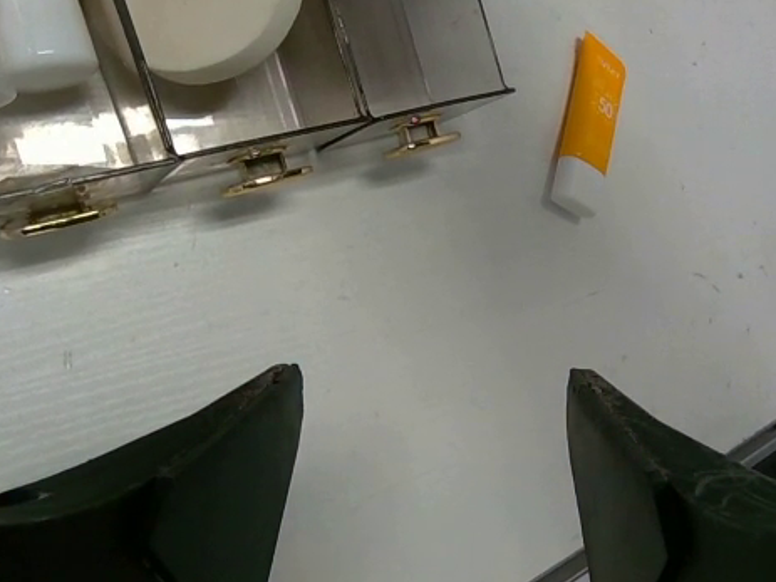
[request] Name the side of the white cap at pixel (44,41) where the orange sunscreen tube is, left or right.
[reply] Right.
[request] If a flash went off at the camera, which object would its light reach last, the orange sunscreen tube or the white cap at pixel (44,41)?
[reply] The orange sunscreen tube.
[request] Someone named the side of the white cap at pixel (44,41) that the orange sunscreen tube is on and got it right. Which side did they name, right or left?
[reply] Right.
[request] Making a collage where they overlap and the real depth order is kept, which of the orange sunscreen tube or the white cap at pixel (44,41) goes in front?
[reply] The white cap.
